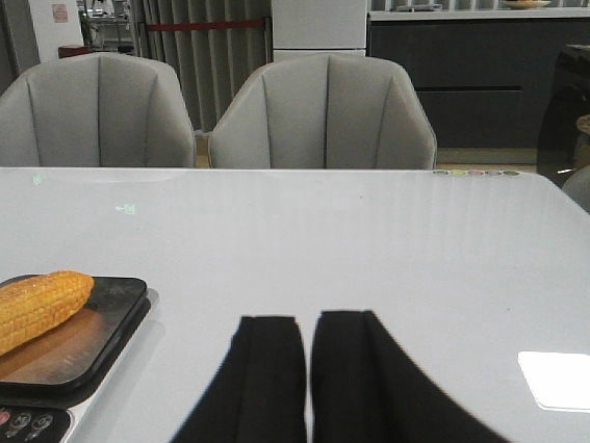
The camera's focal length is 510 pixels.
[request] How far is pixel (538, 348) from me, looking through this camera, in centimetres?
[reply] 42.7 cm.
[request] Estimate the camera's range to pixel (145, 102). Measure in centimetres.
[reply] 116.0 cm.
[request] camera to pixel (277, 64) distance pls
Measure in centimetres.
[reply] 117.1 cm.
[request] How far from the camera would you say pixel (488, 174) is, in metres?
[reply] 0.840 m.
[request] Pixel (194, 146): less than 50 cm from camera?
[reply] Nope.
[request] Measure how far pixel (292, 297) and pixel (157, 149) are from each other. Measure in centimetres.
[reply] 74.1 cm.
